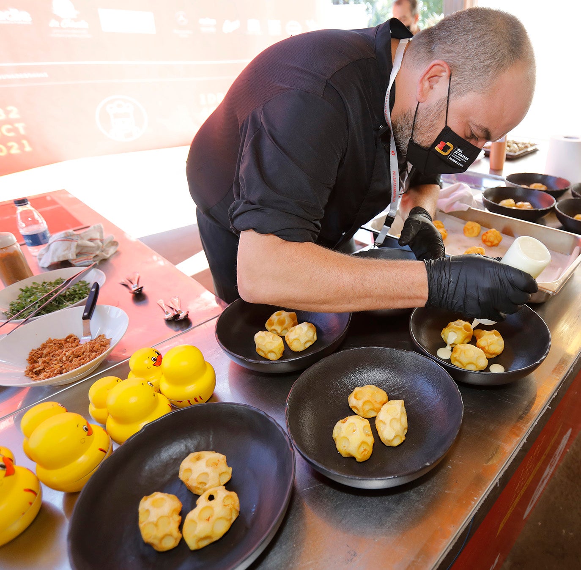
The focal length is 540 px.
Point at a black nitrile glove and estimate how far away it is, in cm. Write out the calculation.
Pixel: (477, 286)
Endpoints: (428, 280), (535, 291)
Apparent span = √((535 − 428)² + (291 − 280)²) = 108 px
True span ≈ 14.7 cm
Depth = focal length × true span / apparent span = 540 × 14.7 / 108 = 73.5 cm
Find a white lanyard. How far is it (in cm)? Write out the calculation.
Pixel: (388, 119)
Endpoints: (392, 217), (401, 39)
Apparent span = √((401 − 392)² + (217 − 39)²) = 178 px
True span ≈ 29.1 cm
Depth = focal length × true span / apparent span = 540 × 29.1 / 178 = 88.3 cm
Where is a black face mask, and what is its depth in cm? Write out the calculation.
Pixel: (441, 150)
Endpoints: (408, 152), (478, 150)
Apparent span = √((478 − 408)² + (152 − 150)²) = 70 px
True span ≈ 11.4 cm
Depth = focal length × true span / apparent span = 540 × 11.4 / 70 = 87.9 cm
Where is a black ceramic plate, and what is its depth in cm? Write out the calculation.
Pixel: (399, 385)
Endpoints: (286, 416), (462, 412)
Apparent span = √((462 − 286)² + (416 − 412)²) = 176 px
True span ≈ 22.2 cm
Depth = focal length × true span / apparent span = 540 × 22.2 / 176 = 68.1 cm
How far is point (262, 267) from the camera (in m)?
0.729
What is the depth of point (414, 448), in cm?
64.0
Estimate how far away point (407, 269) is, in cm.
77.0
